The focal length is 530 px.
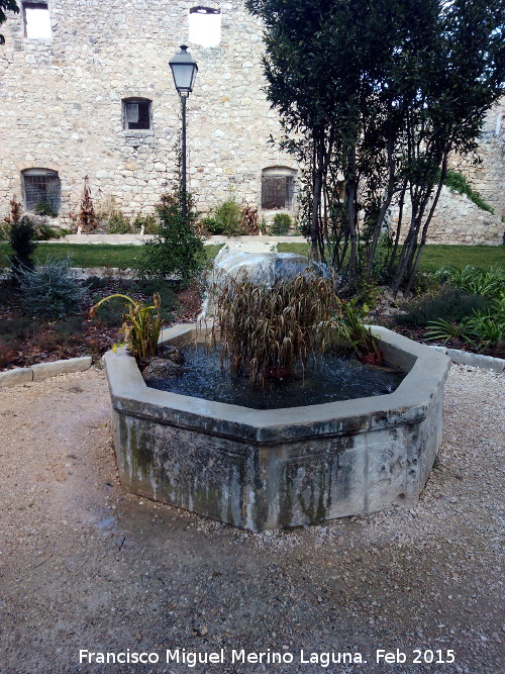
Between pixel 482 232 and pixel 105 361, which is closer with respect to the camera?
pixel 105 361

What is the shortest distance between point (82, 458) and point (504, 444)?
2837 millimetres

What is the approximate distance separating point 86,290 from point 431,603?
562cm

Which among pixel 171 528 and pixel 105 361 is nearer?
pixel 171 528

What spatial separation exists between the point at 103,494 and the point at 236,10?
15.5 meters

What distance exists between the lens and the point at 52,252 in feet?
35.8

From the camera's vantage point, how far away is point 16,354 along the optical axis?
5.17 meters

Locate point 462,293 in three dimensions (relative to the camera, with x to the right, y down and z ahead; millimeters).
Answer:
(2616, -542, 6672)

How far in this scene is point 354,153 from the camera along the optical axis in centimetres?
605

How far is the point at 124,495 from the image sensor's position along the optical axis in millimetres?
2996

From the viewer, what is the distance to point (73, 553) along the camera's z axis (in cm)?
252

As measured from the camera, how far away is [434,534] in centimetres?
267

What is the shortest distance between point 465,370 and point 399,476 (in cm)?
276

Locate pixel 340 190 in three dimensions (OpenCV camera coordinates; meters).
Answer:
(1.18, -1.95, 7.12)

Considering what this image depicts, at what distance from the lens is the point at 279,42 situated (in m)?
5.68

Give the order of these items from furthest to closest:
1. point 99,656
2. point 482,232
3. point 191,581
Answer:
point 482,232, point 191,581, point 99,656

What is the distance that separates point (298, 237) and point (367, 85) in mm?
8399

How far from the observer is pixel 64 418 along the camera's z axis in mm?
4062

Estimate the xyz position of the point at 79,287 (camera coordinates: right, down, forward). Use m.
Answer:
(-2.10, -0.60, 6.48)

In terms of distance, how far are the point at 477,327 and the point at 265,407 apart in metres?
3.54

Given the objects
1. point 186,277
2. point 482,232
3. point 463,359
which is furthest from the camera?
point 482,232

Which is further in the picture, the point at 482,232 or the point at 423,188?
the point at 482,232

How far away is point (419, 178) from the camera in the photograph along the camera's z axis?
6.11m
